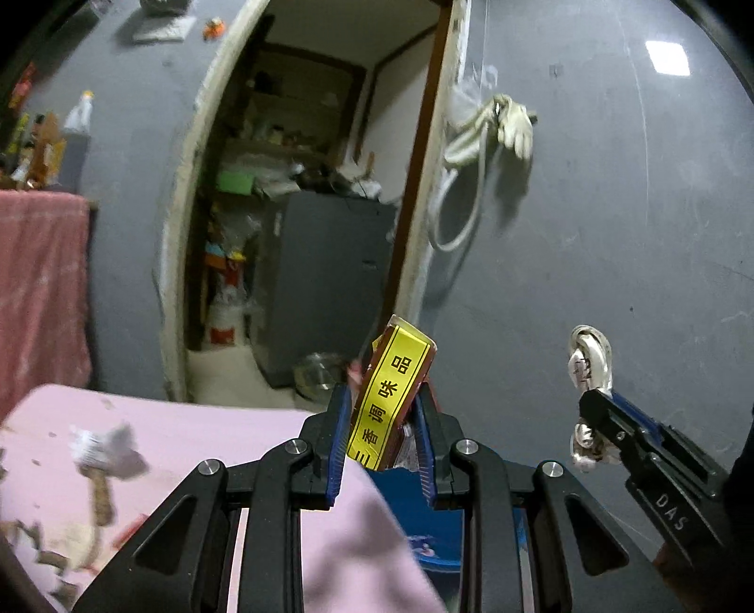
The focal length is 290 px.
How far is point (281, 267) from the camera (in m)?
1.056
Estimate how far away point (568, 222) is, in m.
0.580
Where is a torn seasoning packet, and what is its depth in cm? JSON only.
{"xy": [393, 399], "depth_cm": 11.2}
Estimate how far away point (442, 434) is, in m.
0.088
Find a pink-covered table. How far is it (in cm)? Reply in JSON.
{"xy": [165, 438], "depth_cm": 22.3}
